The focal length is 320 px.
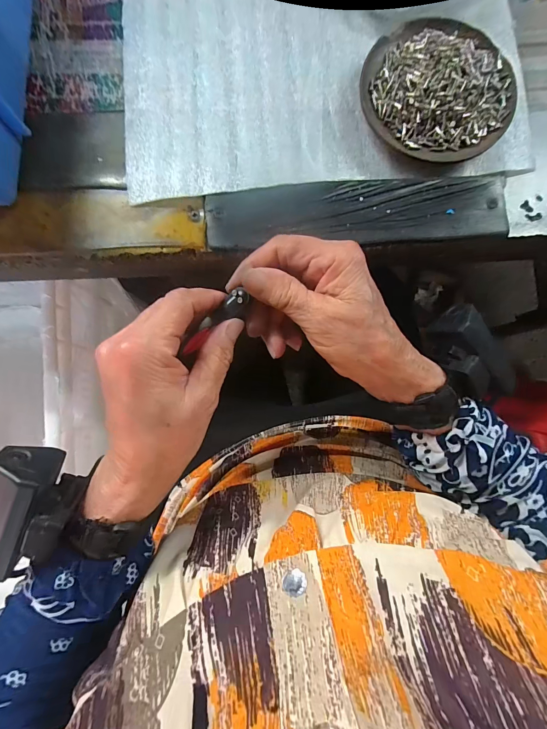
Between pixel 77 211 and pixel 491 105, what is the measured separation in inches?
12.75

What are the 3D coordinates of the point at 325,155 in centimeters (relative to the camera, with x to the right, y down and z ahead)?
(4.1, -16.6, 25.5)

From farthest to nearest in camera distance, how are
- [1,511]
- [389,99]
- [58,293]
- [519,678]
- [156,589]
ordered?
[58,293] → [389,99] → [156,589] → [1,511] → [519,678]

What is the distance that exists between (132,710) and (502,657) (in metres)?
0.158

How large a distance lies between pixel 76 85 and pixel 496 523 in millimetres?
479

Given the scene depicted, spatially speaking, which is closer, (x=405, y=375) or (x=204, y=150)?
(x=405, y=375)

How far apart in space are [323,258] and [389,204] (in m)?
0.101

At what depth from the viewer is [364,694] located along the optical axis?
138 mm

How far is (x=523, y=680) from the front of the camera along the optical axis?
12.1cm

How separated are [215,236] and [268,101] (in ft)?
0.399

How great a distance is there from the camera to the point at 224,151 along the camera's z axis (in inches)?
9.80

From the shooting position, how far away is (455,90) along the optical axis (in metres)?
0.232

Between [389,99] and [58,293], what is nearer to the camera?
[389,99]

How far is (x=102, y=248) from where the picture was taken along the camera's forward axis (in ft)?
0.802

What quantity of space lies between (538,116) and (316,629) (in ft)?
1.308

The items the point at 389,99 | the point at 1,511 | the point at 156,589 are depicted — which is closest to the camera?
the point at 1,511

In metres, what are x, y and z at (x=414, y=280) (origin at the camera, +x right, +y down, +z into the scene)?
(0.399, -0.237, 0.907)

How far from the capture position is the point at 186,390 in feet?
0.593

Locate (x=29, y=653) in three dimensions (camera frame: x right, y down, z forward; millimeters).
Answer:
(-149, 176, 195)

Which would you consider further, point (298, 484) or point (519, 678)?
point (298, 484)

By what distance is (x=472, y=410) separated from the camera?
22.1 cm

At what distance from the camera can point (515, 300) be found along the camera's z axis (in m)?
0.837

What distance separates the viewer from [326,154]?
0.255 metres
